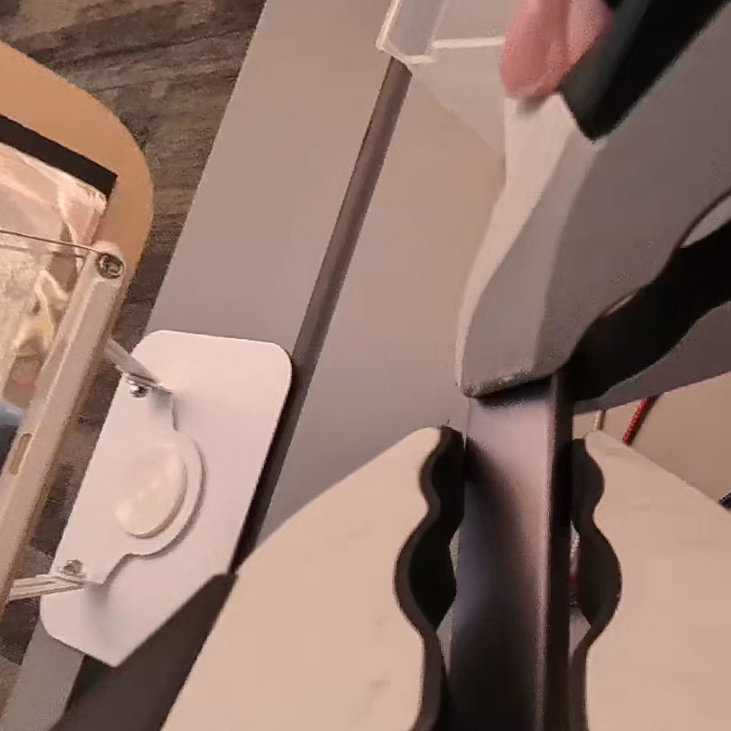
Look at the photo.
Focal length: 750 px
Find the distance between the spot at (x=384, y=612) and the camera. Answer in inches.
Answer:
roughly 3.3 inches
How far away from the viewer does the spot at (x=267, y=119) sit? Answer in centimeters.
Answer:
roughly 62.1 centimeters
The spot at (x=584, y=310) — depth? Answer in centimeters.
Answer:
roughly 11.9 centimeters
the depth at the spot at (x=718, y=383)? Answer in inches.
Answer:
roughly 12.8 inches
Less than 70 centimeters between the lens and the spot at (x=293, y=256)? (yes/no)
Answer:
yes
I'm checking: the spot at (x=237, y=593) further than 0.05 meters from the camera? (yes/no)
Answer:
yes
